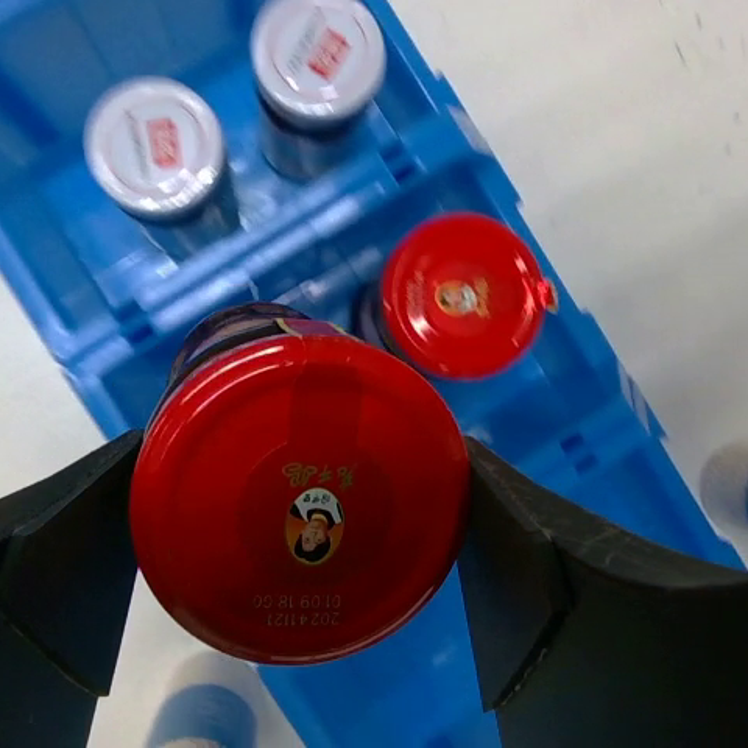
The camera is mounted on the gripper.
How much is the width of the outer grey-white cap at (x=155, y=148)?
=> From the image, the width of the outer grey-white cap at (x=155, y=148) is estimated at 6 centimeters.
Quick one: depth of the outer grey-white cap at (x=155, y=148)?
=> The outer grey-white cap at (x=155, y=148) lies at roughly 27 centimeters from the camera.
